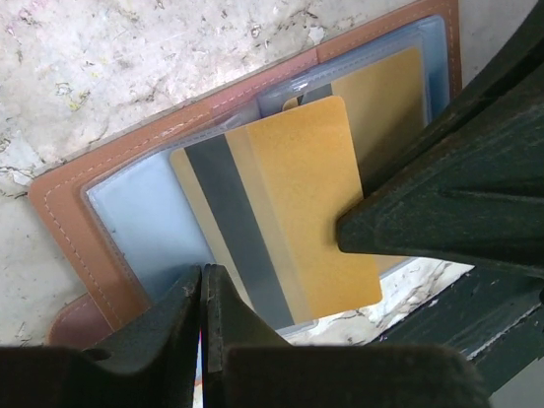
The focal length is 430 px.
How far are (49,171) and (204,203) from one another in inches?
1.84

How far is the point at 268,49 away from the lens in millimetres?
138

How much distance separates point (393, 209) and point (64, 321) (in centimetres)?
11.0

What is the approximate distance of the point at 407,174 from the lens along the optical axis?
131mm

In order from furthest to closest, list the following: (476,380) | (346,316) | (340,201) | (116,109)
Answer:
(346,316), (340,201), (116,109), (476,380)

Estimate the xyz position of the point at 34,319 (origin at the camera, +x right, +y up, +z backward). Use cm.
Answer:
(-7.6, -3.7, -12.7)

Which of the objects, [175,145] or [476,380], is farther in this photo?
[175,145]

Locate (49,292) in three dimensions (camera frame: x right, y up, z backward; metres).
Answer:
(-0.070, -0.028, -0.126)

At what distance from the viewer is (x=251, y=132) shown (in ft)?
0.418

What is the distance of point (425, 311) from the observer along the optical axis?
0.238 metres

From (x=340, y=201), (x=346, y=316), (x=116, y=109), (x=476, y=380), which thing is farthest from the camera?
(x=346, y=316)

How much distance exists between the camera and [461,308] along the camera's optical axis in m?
0.255

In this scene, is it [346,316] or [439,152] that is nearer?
[439,152]

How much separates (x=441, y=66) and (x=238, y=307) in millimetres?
118

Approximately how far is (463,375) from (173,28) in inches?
4.57

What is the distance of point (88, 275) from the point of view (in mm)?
125

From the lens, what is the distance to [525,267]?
0.133 metres

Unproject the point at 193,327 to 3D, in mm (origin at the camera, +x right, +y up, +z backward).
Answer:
(-21, -33, -110)

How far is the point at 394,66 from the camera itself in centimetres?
14.9

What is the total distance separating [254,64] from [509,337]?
0.257 meters

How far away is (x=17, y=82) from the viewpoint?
10.4 cm

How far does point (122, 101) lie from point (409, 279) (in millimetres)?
164

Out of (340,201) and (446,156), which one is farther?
(340,201)
